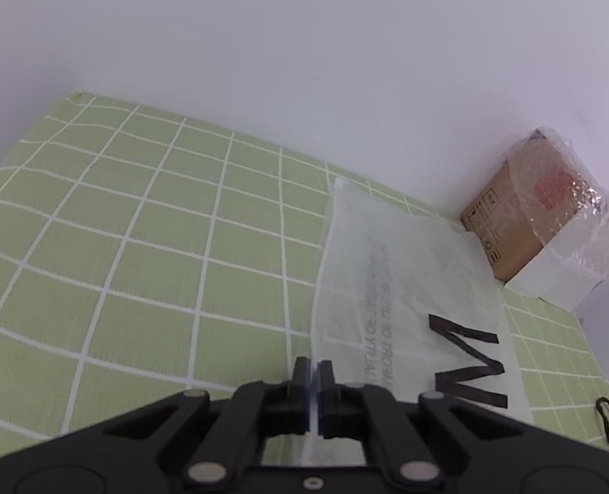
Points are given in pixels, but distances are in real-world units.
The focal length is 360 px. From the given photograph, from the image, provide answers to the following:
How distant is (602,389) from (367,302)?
361 mm

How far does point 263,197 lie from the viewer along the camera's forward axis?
0.924 feet

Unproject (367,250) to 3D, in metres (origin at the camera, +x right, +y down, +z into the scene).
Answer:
(0.051, 0.003, 0.284)

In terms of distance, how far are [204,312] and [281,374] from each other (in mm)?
51

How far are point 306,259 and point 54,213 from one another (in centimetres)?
16.9

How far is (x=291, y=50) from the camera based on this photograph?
308 mm

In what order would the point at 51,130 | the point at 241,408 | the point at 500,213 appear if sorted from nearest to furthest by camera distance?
the point at 241,408
the point at 51,130
the point at 500,213

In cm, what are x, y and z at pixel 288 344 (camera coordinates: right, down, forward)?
(-0.8, 5.1, 18.5)

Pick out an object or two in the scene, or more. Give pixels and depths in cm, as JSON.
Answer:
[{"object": "thin translucent white shopping bag", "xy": [405, 281], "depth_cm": 27.3}, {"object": "green checked cloth", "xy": [137, 258], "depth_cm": 18.5}]

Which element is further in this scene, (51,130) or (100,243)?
(51,130)

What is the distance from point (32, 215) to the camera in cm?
17.0

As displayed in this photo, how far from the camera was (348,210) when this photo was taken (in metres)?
0.322

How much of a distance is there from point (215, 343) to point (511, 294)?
33.6cm

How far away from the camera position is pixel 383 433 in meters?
0.069

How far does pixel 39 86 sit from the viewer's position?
291 mm

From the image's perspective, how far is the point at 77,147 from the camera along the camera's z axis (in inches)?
9.21

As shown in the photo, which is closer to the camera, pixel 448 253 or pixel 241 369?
pixel 241 369

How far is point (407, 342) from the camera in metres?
0.221
